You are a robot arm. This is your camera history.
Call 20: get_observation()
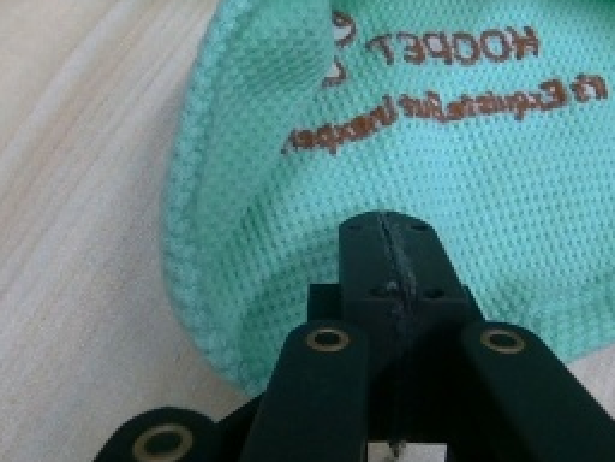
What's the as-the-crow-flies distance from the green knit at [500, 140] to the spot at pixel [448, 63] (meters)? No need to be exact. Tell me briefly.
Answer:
Estimated: 0.03 m.
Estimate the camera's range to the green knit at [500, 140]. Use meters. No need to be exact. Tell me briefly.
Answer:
It's roughly 0.10 m from the lens.
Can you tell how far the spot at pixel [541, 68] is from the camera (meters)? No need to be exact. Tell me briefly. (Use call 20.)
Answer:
Maybe 0.13 m.
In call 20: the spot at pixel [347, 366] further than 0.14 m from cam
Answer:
no
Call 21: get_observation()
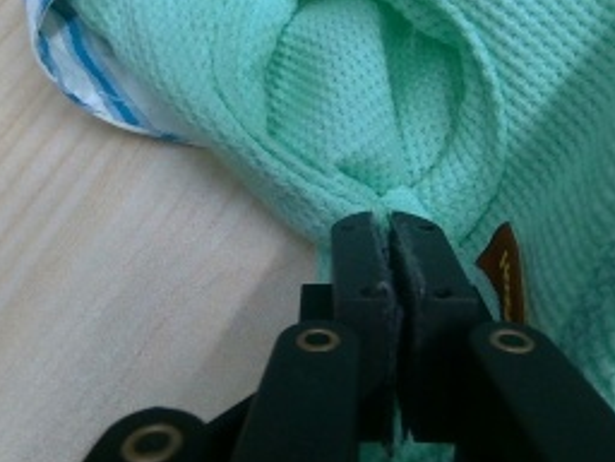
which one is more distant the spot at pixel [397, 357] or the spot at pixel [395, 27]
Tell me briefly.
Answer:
Farther: the spot at pixel [395, 27]
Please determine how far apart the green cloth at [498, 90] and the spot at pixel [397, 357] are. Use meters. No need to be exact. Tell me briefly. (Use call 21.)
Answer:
0.05 m or so.
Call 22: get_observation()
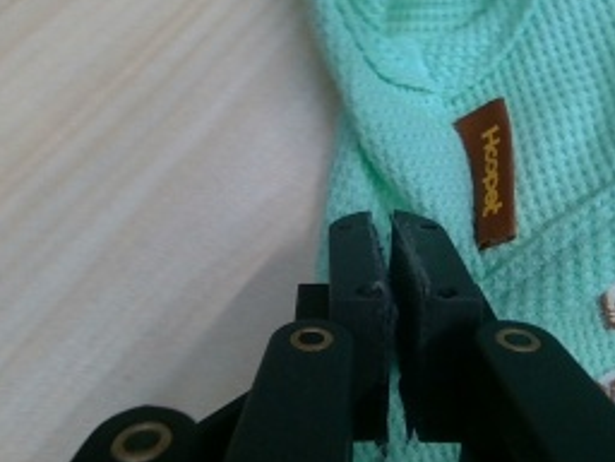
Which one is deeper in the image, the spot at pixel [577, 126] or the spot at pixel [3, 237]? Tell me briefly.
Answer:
The spot at pixel [3, 237] is further away.
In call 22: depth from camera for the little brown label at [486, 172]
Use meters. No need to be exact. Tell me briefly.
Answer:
Around 0.10 m.
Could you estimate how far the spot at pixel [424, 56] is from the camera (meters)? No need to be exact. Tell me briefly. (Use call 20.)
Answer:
Depth: 0.13 m.
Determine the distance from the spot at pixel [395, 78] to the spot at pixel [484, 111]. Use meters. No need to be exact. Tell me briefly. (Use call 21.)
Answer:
Somewhere around 0.02 m.
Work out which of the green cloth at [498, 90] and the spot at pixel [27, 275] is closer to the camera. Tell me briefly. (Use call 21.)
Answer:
The closer one is the green cloth at [498, 90].
